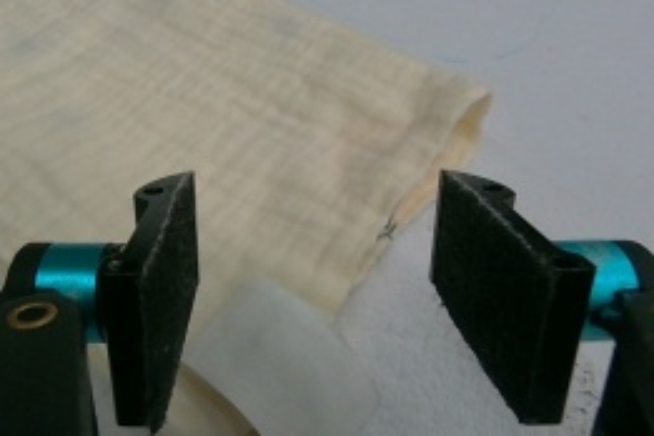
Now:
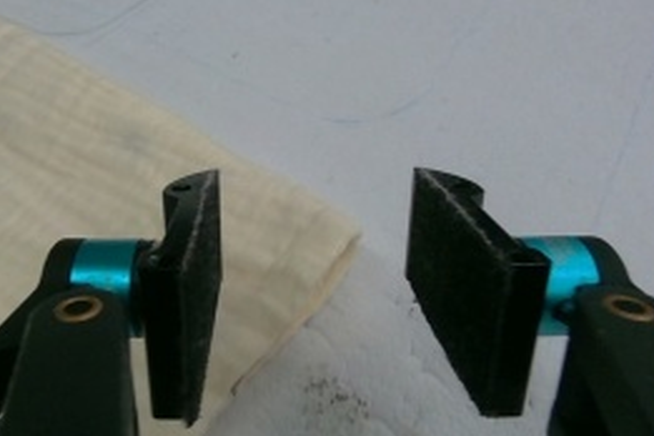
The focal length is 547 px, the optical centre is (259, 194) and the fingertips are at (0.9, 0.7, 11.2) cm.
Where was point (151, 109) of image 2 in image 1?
[297, 8]
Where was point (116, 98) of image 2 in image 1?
out of view
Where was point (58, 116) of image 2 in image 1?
[215, 3]
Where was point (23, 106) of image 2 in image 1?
out of view
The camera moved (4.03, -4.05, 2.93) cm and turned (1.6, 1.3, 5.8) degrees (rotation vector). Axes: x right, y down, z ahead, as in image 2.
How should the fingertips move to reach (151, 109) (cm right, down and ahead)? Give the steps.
Same point in image 1: (297, 8)
Lens distortion: small
Corrected for the turn = (297, 8) rotated by (-1.6, -1.3, -5.8) degrees = (266, 23)
Disparity in x = 266 - 151 = 115 px
Pixels from centre = 266 - 259 = 7 px
Depth = (focal length * move right - pixels from centre * move ahead) / disparity = (547 * 4.03 - 7 * 2.93) / 115 = (2204.41 - 20.51) / 115 = 2183.9 / 115 = 19.0 cm
Right of the camera = (x - centre x) * depth / focal length = (151 - 259) * 19.0 / 547 = -3.8 cm
Down from the camera = (y - centre y) * depth / focal length = (109 - 194) * 19.0 / 547 = -3.0 cm
From the fingertips = (right, down, depth) - fingertips = (-3.8, -3.0, 19.0) - (0.9, 0.7, 11.2) = (-4.7, -3.7, 7.8) cm
Would closing now pinch that exact spot? no
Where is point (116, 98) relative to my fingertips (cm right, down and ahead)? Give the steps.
Same point in image 1: out of view, so can't triangulate
Depth by eye ≈ 18.4 cm
Right of the camera = (x - centre x) * depth / focal length = (116 - 259) * 18.4 / 547 = -4.8 cm
Down from the camera = (y - centre y) * depth / focal length = (98 - 194) * 18.4 / 547 = -3.2 cm
From the fingertips = (right, down, depth) - fingertips = (-4.8, -3.2, 18.4) - (0.9, 0.7, 11.2) = (-5.7, -3.9, 7.2) cm
Would closing now pinch that exact spot? no
